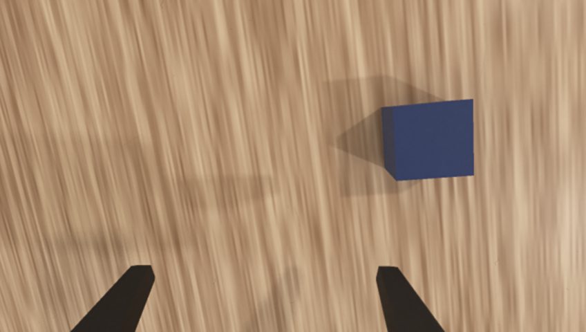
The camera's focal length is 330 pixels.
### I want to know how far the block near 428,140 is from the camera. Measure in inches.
Approx. 5.5 inches.

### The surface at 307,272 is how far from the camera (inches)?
Approx. 7.4 inches.

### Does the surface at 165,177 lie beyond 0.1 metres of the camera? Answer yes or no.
Yes.

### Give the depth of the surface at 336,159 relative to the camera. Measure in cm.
Approx. 17.6 centimetres.

